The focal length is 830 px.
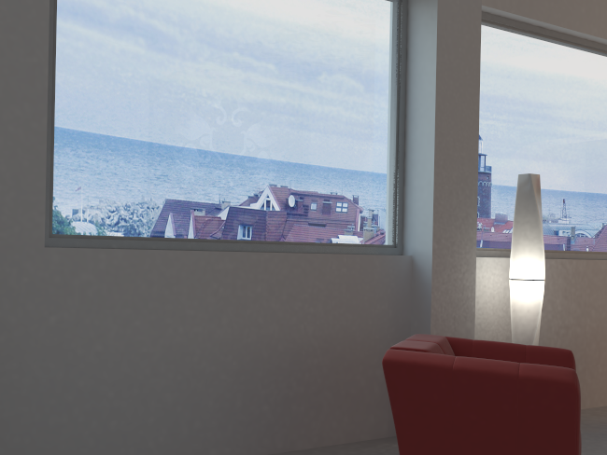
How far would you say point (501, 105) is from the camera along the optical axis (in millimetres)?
6179

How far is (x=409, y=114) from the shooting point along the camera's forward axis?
560 centimetres

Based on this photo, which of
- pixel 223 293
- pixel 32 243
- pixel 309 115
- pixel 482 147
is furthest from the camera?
pixel 482 147

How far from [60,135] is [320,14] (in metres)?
1.86

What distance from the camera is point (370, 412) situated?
5302mm

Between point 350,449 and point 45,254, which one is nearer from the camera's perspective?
point 45,254

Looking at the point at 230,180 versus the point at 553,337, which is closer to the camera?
the point at 230,180

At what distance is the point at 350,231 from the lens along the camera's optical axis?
540cm

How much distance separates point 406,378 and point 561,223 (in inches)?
124

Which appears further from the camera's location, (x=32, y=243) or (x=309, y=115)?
(x=309, y=115)

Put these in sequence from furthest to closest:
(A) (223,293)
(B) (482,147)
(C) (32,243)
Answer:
(B) (482,147)
(A) (223,293)
(C) (32,243)

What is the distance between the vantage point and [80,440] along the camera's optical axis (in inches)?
169

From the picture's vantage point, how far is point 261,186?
5.04 meters

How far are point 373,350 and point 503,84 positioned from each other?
232 cm

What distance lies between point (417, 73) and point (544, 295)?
2.01 meters

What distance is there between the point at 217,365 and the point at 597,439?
8.53 feet

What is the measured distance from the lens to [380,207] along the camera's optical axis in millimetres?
5536

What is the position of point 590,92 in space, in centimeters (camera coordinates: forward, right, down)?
(675, 237, -112)

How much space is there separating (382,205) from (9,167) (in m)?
2.41

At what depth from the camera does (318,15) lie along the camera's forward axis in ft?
17.4

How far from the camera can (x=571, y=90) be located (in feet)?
21.7

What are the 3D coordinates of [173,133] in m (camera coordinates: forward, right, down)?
(4.74, -0.73, -0.53)

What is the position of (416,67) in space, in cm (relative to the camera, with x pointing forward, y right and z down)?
(556, 76, -107)
